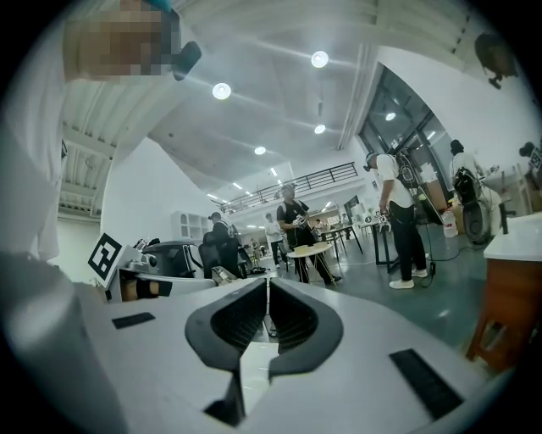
### How distant is point [364, 186] from point [273, 203] (m)?
In the real scene, point [273, 203] and point [364, 186] are separated by 4.32 m, point to point.

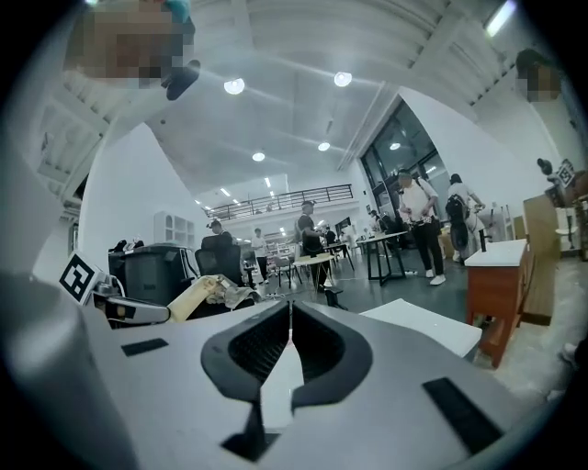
### How distant is point [373, 262] from point [322, 184] (m)?
In the real scene, point [322, 184] and point [373, 262] are separated by 4.53 m, point to point.

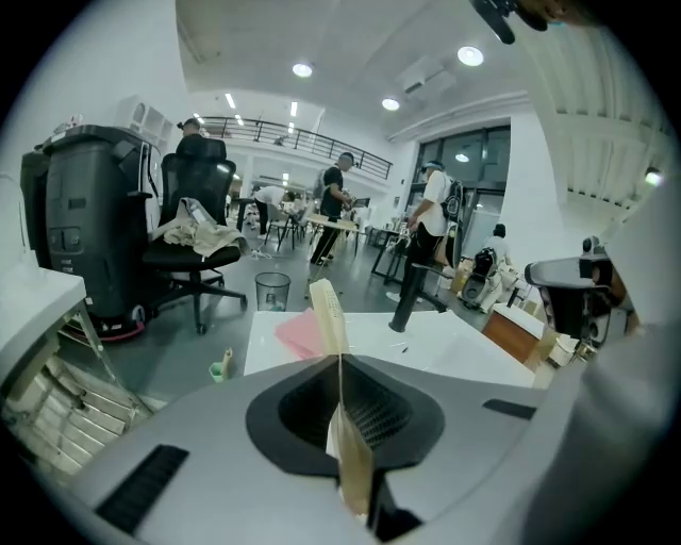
### How distant is point [438, 137] from point [234, 300] (m)?
In the real scene, point [234, 300] and point [438, 137] are separated by 6.62 m, point to point.

